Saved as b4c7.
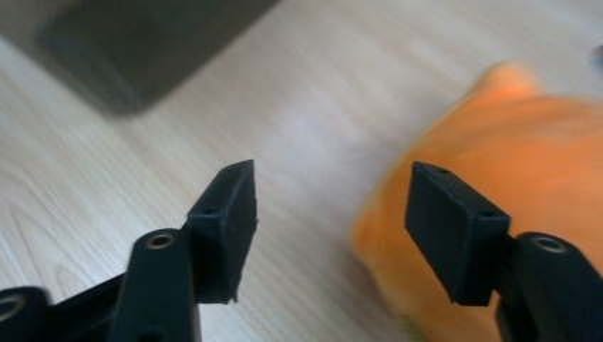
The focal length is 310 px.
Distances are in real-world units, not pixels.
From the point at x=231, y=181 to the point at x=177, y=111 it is 0.15 meters.
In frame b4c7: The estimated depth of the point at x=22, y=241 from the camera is 0.18 meters.
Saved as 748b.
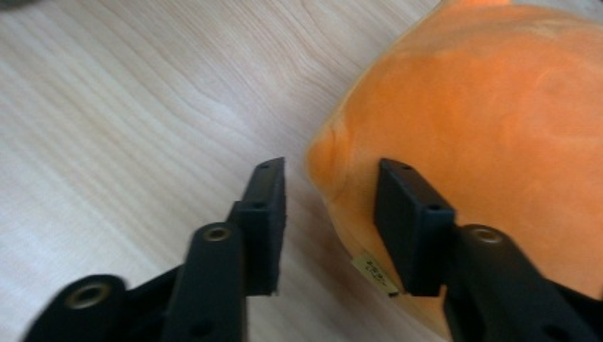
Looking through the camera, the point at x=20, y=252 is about 0.12 meters away.
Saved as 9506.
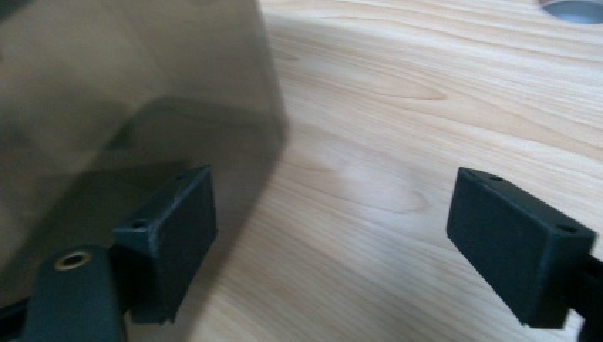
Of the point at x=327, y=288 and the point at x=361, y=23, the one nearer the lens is the point at x=327, y=288.
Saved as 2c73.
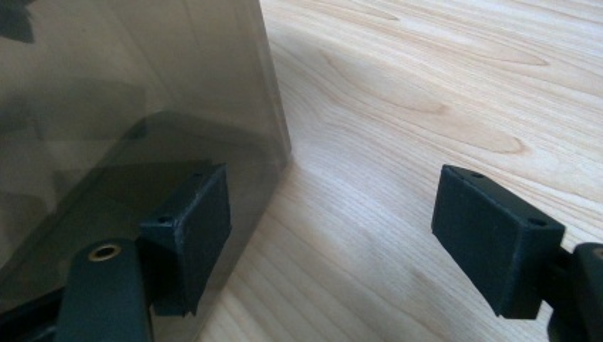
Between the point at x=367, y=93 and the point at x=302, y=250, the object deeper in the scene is the point at x=367, y=93.
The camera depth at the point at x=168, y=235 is 0.07 meters.
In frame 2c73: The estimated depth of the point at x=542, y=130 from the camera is 0.15 meters.
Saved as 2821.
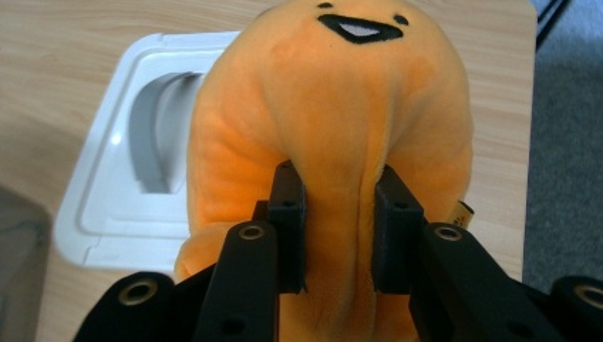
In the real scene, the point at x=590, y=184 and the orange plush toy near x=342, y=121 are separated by 1.06 meters, point to point.
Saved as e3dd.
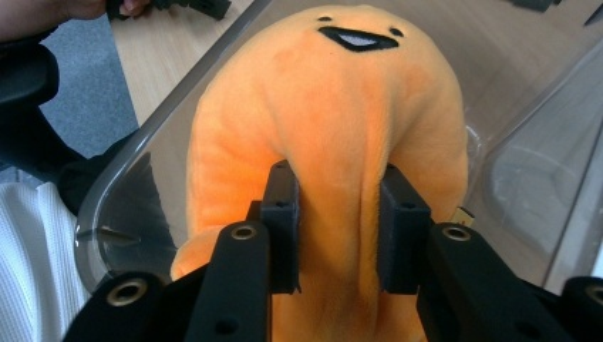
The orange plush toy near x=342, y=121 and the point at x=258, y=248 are 0.04 meters apart.
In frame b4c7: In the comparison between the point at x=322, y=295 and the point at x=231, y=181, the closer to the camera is the point at x=231, y=181.
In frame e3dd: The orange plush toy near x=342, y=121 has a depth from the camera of 0.08 meters.
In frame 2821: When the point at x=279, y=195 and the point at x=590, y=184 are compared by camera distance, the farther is the point at x=590, y=184.
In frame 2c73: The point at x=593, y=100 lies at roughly 0.16 meters from the camera.
